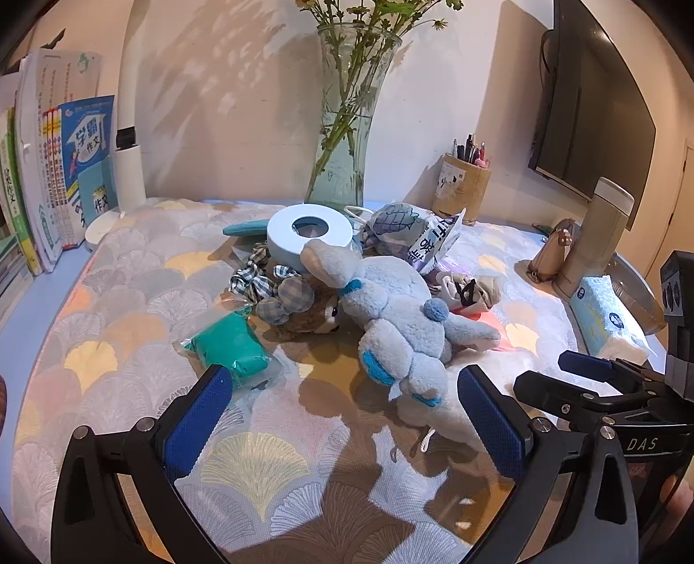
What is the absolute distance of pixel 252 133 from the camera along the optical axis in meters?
0.365

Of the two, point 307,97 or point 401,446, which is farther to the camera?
point 307,97

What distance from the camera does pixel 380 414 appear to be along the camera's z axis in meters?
0.154

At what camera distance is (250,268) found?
0.678 ft

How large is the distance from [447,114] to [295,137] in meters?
0.284

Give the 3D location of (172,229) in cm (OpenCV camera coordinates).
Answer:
(-21.3, -6.5, 27.8)

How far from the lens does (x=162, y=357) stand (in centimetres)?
15.2

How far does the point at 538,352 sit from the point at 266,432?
255 mm

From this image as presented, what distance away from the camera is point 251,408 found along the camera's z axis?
0.465 ft

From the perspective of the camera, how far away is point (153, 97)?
269 millimetres

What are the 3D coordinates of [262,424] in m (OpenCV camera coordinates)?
(-0.048, 0.081, 0.135)

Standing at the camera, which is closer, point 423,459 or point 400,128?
point 423,459

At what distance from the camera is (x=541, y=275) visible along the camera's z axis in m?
0.340

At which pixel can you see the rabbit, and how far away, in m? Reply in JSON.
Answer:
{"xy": [391, 311], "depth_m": 0.142}

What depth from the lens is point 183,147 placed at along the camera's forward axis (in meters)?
0.340

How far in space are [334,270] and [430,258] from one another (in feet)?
0.423

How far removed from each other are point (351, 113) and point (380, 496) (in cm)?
41.2

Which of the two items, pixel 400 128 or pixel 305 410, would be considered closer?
pixel 305 410
